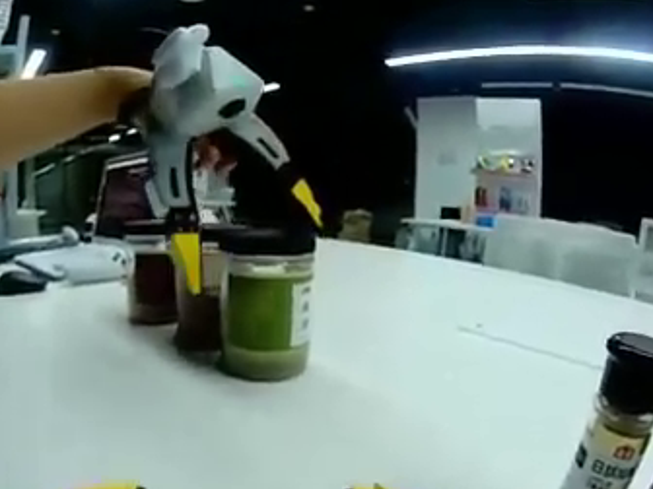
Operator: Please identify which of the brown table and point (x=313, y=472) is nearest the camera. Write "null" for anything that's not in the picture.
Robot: null
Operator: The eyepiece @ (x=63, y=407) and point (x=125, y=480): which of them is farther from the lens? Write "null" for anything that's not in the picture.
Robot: null
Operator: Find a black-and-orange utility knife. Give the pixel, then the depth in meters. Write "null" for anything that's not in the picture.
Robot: null
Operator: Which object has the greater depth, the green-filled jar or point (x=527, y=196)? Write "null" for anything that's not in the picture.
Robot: Point (x=527, y=196)
